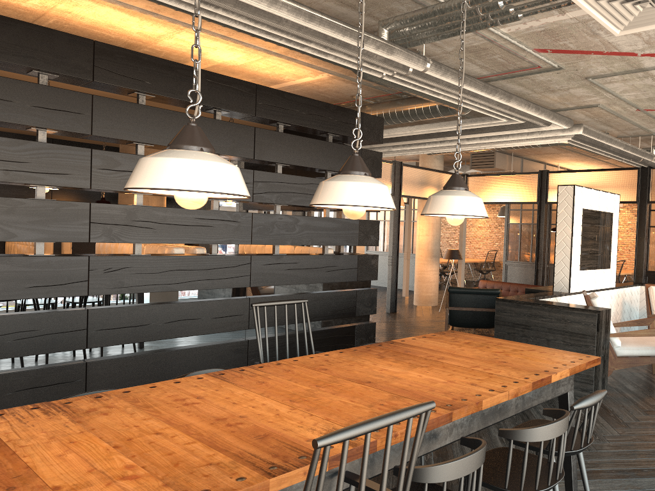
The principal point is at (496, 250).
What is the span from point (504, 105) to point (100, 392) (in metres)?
3.95

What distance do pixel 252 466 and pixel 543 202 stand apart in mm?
8861

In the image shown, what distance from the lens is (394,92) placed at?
620 cm

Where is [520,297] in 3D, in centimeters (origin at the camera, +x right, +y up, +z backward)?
(26, -49, -562)

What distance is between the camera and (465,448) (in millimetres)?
3646

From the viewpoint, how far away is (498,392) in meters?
2.28

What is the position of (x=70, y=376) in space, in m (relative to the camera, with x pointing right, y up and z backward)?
(-3.03, -0.90, -3.78)

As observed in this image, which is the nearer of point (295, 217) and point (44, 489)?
point (44, 489)

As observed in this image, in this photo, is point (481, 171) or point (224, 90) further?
point (481, 171)

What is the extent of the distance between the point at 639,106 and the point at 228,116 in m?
4.48

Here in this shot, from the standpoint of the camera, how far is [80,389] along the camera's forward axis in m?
3.84

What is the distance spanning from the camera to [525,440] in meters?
2.06

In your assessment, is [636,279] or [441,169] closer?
[636,279]

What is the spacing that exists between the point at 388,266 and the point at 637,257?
173 inches

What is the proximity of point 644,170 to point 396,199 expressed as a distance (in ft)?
14.4

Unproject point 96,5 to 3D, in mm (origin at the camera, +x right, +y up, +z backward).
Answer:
(-3057, 1876, -4066)

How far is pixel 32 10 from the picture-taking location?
422cm

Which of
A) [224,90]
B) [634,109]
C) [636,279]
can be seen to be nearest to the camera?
[224,90]

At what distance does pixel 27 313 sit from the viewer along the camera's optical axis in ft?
11.7

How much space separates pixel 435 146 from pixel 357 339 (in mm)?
3041

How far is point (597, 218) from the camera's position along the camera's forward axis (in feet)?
22.5

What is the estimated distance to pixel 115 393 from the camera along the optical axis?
2.07 metres

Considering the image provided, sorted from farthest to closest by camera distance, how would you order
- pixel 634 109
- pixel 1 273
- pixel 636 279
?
1. pixel 636 279
2. pixel 634 109
3. pixel 1 273
